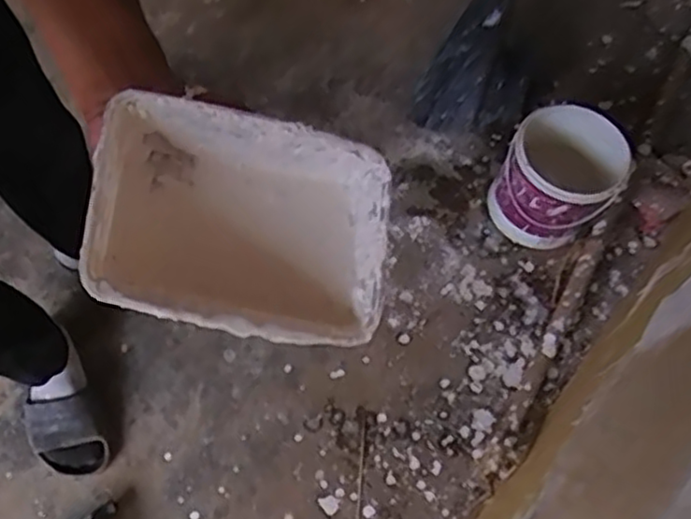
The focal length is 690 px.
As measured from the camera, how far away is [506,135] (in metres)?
1.310

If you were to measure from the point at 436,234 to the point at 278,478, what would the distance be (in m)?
0.496

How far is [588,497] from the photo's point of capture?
0.674m

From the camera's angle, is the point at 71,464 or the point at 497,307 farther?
the point at 497,307

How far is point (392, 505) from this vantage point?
41.00 inches

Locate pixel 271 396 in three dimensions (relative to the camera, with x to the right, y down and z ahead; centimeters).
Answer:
(-11.8, 21.9, 109.3)

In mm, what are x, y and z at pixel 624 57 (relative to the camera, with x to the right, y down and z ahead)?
(564, -412, 1457)

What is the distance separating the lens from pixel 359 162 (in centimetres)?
42.5

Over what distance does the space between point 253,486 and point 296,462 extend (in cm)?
7.4

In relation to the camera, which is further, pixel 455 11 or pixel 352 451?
pixel 455 11

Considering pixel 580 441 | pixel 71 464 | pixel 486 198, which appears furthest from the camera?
pixel 486 198

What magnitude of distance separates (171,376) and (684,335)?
72.0 cm

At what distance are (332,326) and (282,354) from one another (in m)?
0.711

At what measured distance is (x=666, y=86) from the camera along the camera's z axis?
4.397 ft

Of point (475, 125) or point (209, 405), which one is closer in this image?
point (209, 405)

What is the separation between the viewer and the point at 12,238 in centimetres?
115.8

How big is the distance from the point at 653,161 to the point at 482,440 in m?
0.615

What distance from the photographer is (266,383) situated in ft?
3.612

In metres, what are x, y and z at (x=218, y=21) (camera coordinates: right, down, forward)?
(-0.269, -0.505, 1.433)

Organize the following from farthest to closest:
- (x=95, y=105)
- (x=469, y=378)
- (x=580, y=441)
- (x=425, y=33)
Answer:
1. (x=425, y=33)
2. (x=469, y=378)
3. (x=580, y=441)
4. (x=95, y=105)

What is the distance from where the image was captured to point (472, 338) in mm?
1167

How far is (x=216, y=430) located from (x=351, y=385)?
22.4 cm

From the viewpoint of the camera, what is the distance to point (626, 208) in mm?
1293
